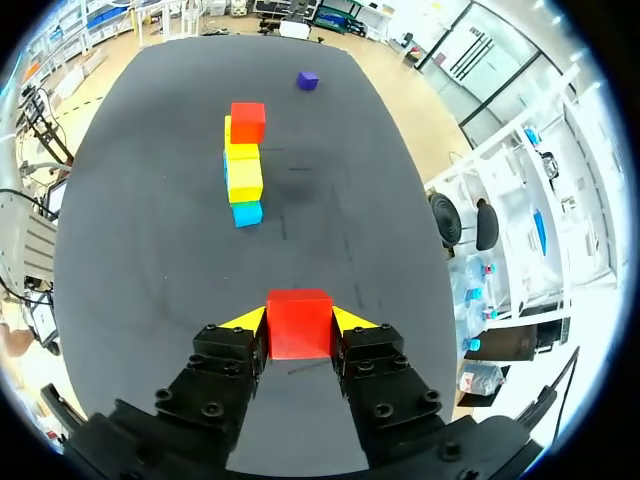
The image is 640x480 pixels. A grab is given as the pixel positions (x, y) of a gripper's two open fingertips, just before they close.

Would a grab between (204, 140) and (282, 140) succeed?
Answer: Yes

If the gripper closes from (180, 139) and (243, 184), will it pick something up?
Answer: No

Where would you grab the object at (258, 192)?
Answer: [[218, 149], [270, 145]]

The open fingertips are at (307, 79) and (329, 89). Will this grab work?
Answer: No

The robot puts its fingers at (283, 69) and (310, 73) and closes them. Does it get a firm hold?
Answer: No

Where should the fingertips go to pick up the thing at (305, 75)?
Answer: [[297, 77], [318, 87]]

